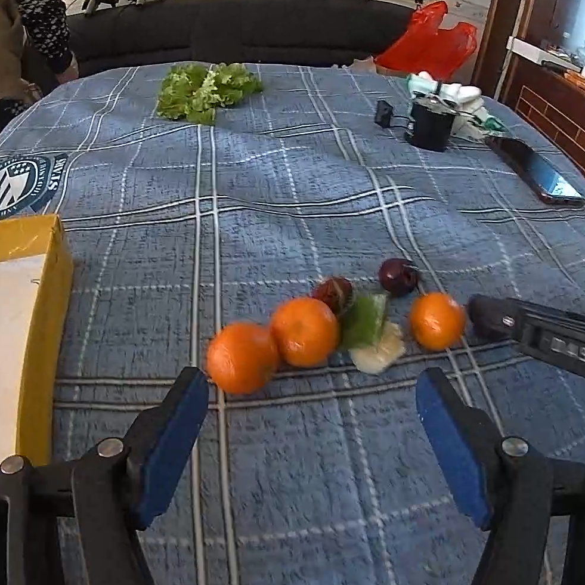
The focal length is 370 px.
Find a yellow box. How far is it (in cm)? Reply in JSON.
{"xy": [43, 304], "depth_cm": 16.6}
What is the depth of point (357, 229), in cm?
29.2
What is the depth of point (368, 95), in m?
0.522
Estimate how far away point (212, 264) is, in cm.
24.9
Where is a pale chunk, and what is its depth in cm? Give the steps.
Location: (378, 351)
Edge pixels: (358, 368), (402, 331)
Apparent size = sqrt((402 - 358)**2 + (368 - 331)**2) = 57 px
Physical size ~ 3.3 cm
Distance from the camera = focal length * physical size / apparent size = 370 * 3.3 / 57 = 21.4 cm
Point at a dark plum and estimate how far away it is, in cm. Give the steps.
Location: (398, 276)
Edge pixels: (378, 278), (420, 278)
Apparent size = 420 - 378 = 42 px
Physical size ~ 2.9 cm
Distance from the camera = focal length * physical size / apparent size = 370 * 2.9 / 42 = 25.5 cm
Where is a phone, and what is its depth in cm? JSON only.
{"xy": [535, 169], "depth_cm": 40.3}
